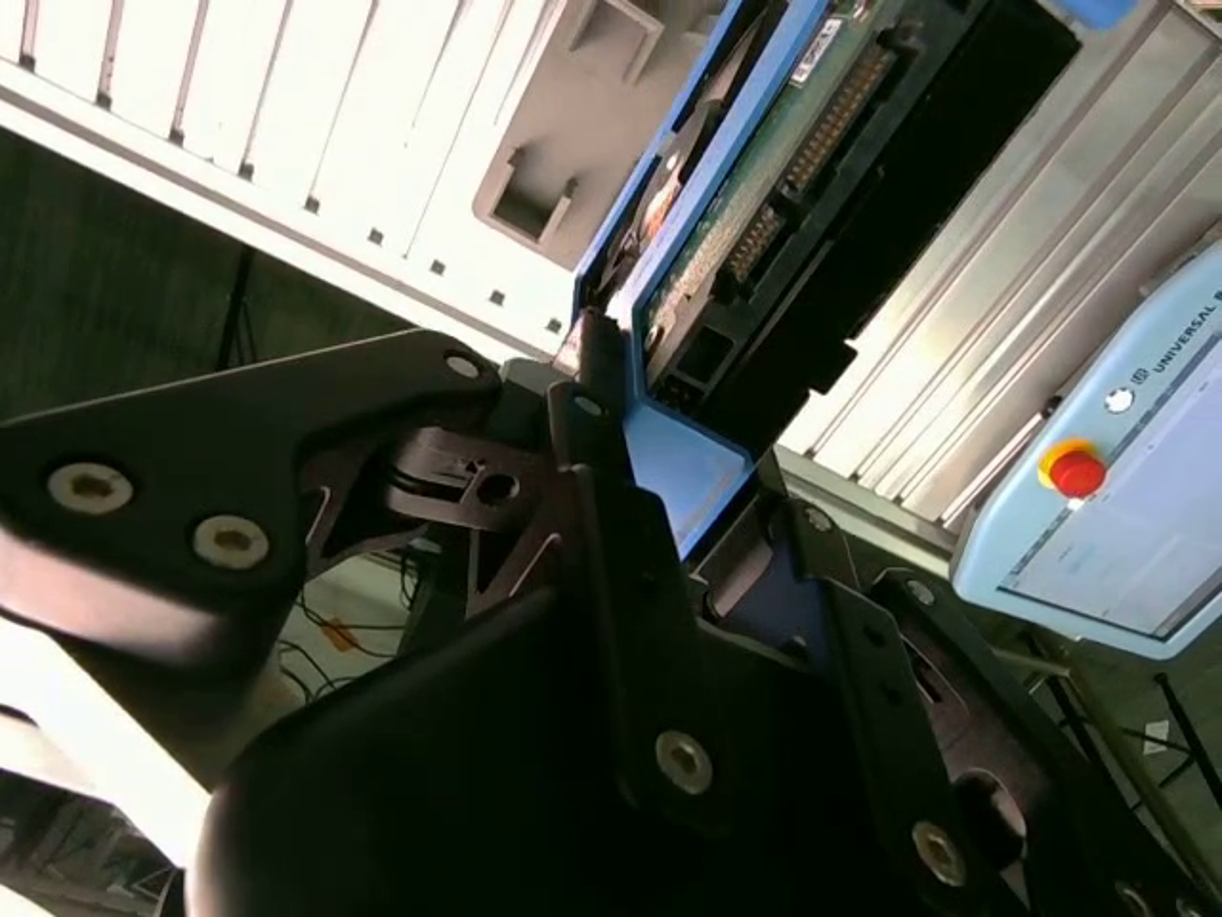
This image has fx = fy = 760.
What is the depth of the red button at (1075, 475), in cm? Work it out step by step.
Physical size ~ 2.9 cm
Endpoints: (1059, 492), (1094, 457)
Apparent size = sqrt((1094 - 1059)**2 + (492 - 457)**2) = 49 px
Distance = focal length * physical size / apparent size = 760 * 2.9 / 49 = 45.0 cm
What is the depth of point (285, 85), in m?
0.409
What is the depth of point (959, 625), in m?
0.117
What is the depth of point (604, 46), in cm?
38.9
